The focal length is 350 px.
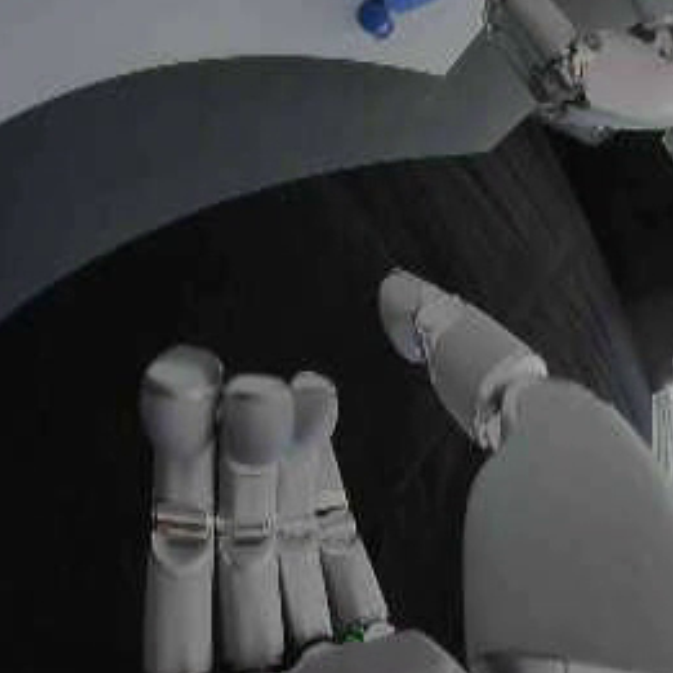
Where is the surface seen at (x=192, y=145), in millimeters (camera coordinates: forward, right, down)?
(233, -105, -112)

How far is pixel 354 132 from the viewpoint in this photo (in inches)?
14.19

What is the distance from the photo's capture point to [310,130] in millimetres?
311

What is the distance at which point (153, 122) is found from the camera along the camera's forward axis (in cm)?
19.2

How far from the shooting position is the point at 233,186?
0.308m

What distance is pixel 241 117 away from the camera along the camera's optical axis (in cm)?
24.2

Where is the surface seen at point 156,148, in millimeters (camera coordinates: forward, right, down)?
(210, -120, -103)

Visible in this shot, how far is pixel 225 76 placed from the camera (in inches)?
7.98

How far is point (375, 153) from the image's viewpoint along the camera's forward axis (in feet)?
1.417

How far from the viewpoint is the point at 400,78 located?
31.7cm

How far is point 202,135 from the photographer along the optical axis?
0.231m

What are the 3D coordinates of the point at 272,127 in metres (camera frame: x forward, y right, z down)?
(0.276, -0.056, -0.140)
